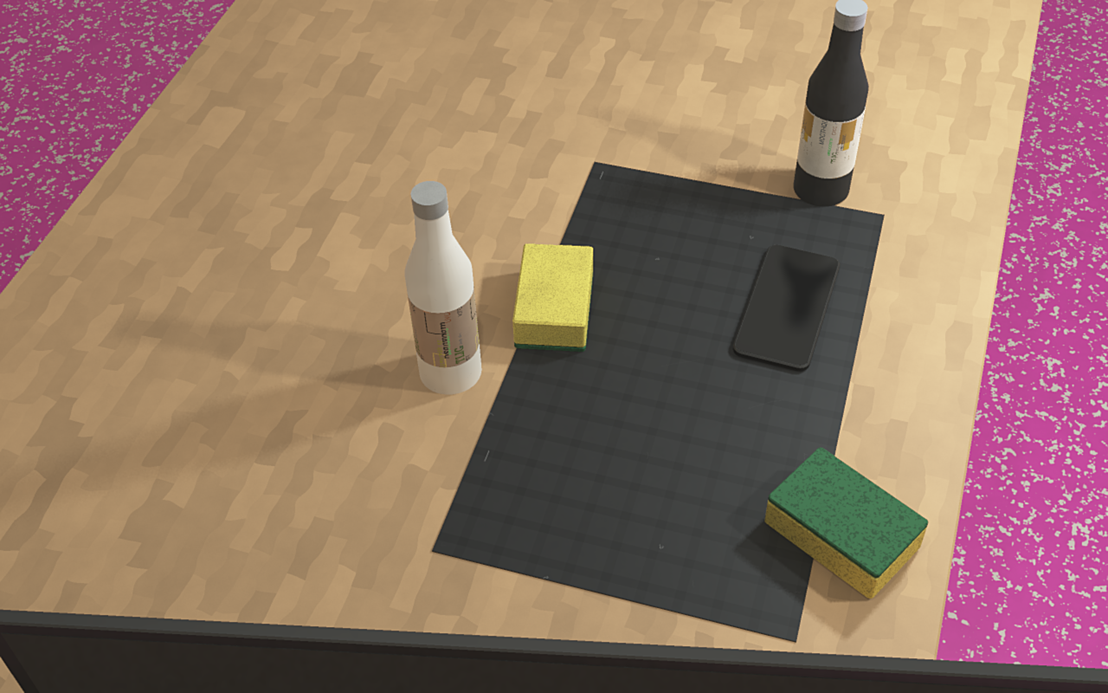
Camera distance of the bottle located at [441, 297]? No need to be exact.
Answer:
approx. 1.2 metres
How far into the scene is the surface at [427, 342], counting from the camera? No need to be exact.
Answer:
approx. 1.3 metres
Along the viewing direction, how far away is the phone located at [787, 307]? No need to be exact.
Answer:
approx. 1.4 metres
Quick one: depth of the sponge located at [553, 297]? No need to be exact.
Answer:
approx. 1.3 metres
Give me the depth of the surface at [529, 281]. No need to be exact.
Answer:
approx. 1.3 metres
